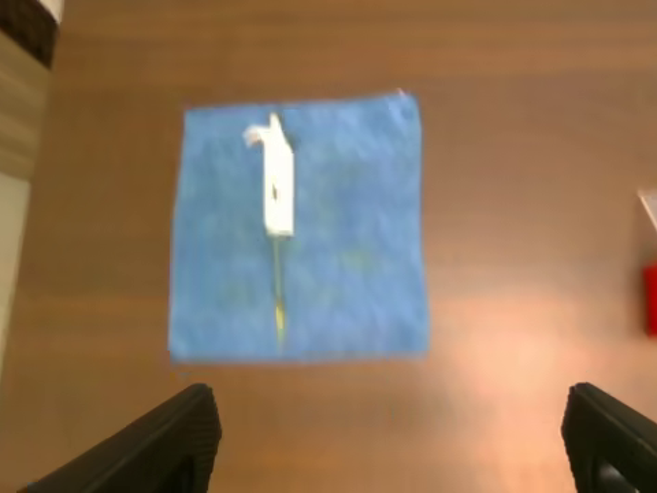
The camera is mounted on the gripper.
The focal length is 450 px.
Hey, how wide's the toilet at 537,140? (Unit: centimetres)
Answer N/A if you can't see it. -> N/A
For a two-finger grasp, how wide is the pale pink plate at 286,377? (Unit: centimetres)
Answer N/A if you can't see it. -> N/A
